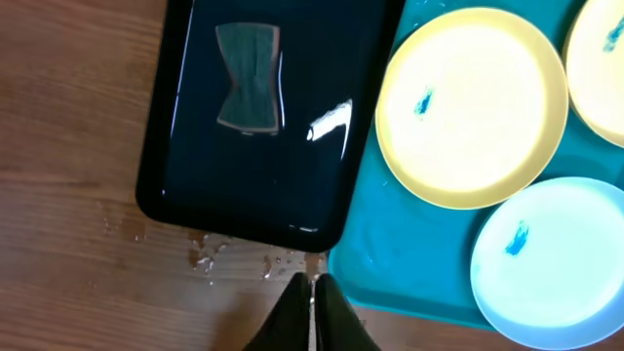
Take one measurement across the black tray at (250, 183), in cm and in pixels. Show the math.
Actual size ≈ 19.0 cm
Edge pixels: (153, 90), (368, 127)
Size in the image = √((368 - 153)² + (127 - 90)²) = 218 px
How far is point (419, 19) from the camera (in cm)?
29.9
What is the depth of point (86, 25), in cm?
28.3
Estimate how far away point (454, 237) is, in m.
0.341
